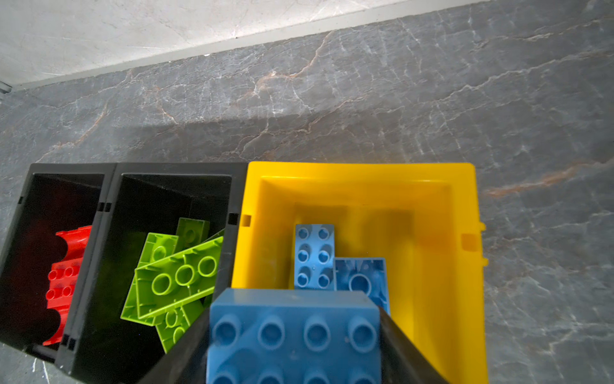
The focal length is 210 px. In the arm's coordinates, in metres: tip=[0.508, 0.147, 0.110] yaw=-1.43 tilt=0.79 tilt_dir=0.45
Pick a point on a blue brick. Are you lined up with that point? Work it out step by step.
Blue brick: at (278, 328)
Going straight down, the gripper lands at: (292, 314)
Offset right in the picture ≈ 0.003 m
Offset up in the picture ≈ 0.003 m
Picture right, in the arm's axes = (cos(yaw), sin(yaw)) = (cos(-1.43), sin(-1.43)) = (0.140, -0.990)
Picture up, in the arm's axes = (-sin(yaw), cos(yaw)) = (0.990, 0.140)
Move = offset right * picture right + offset up * picture up = 0.003 * (0.140, -0.990) + 0.003 * (0.990, 0.140) = (0.003, -0.003) m
Goal = tip + move = (0.508, 0.147) + (0.003, -0.003) = (0.511, 0.144) m
Length of the move = sqrt(0.003^2 + (-0.003)^2) = 0.004 m
Lined up (within 0.02 m)? 0.004 < 0.02, so yes
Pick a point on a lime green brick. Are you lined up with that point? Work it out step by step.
Lime green brick: at (192, 229)
Going straight down, the gripper lands at: (292, 314)
Offset right in the picture ≈ -0.124 m
Offset up in the picture ≈ 0.048 m
Picture right, in the arm's axes = (cos(yaw), sin(yaw)) = (cos(-1.43), sin(-1.43)) = (0.140, -0.990)
Picture up, in the arm's axes = (-sin(yaw), cos(yaw)) = (0.990, 0.140)
Move = offset right * picture right + offset up * picture up = -0.124 * (0.140, -0.990) + 0.048 * (0.990, 0.140) = (0.030, 0.129) m
Goal = tip + move = (0.508, 0.147) + (0.030, 0.129) = (0.538, 0.276) m
Length of the move = sqrt(0.030^2 + 0.129^2) = 0.132 m
Lined up (within 0.02 m)? 0.132 >= 0.02, so no
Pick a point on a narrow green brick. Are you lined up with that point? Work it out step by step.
Narrow green brick: at (176, 280)
Going straight down, the gripper lands at: (292, 314)
Offset right in the picture ≈ -0.093 m
Offset up in the picture ≈ 0.009 m
Picture right, in the arm's axes = (cos(yaw), sin(yaw)) = (cos(-1.43), sin(-1.43)) = (0.140, -0.990)
Picture up, in the arm's axes = (-sin(yaw), cos(yaw)) = (0.990, 0.140)
Move = offset right * picture right + offset up * picture up = -0.093 * (0.140, -0.990) + 0.009 * (0.990, 0.140) = (-0.004, 0.093) m
Goal = tip + move = (0.508, 0.147) + (-0.004, 0.093) = (0.504, 0.240) m
Length of the move = sqrt((-0.004)^2 + 0.093^2) = 0.093 m
Lined up (within 0.02 m)? 0.093 >= 0.02, so no
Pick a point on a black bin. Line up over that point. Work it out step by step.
Black bin: at (112, 348)
Going straight down, the gripper lands at: (292, 314)
Offset right in the picture ≈ -0.155 m
Offset up in the picture ≈ -0.039 m
Picture right, in the arm's axes = (cos(yaw), sin(yaw)) = (cos(-1.43), sin(-1.43)) = (0.140, -0.990)
Picture up, in the arm's axes = (-sin(yaw), cos(yaw)) = (0.990, 0.140)
Move = offset right * picture right + offset up * picture up = -0.155 * (0.140, -0.990) + (-0.039) * (0.990, 0.140) = (-0.060, 0.148) m
Goal = tip + move = (0.508, 0.147) + (-0.060, 0.148) = (0.448, 0.295) m
Length of the move = sqrt((-0.060)^2 + 0.148^2) = 0.160 m
Already lined up (within 0.02 m)? 0.160 >= 0.02, so no
